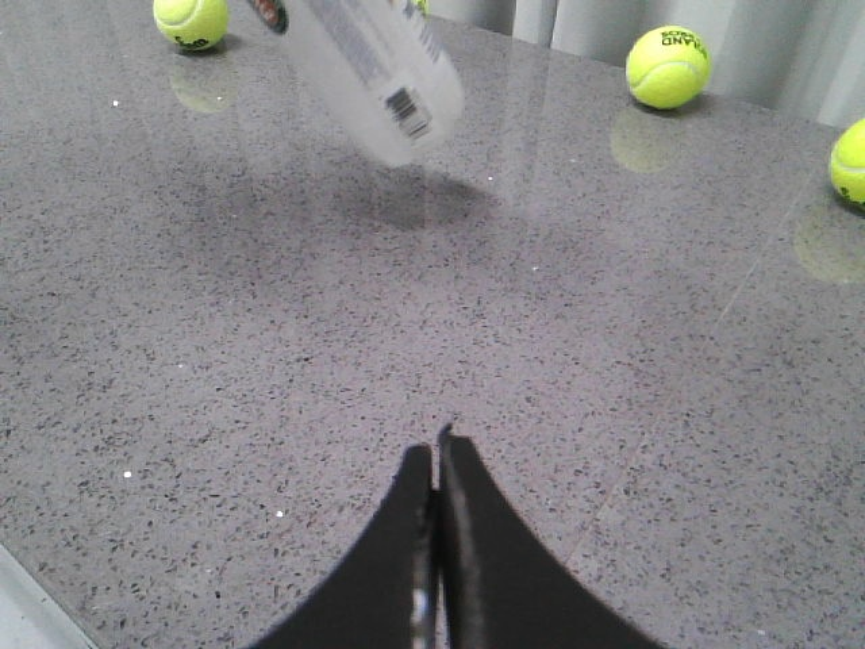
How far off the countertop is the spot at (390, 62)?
approx. 10.7 centimetres
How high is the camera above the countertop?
approx. 25.9 centimetres
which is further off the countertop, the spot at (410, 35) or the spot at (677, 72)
the spot at (410, 35)
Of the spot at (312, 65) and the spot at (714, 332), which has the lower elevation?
the spot at (714, 332)
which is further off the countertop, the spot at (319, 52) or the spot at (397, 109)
the spot at (319, 52)
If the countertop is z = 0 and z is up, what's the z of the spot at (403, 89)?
approx. 9.2 centimetres
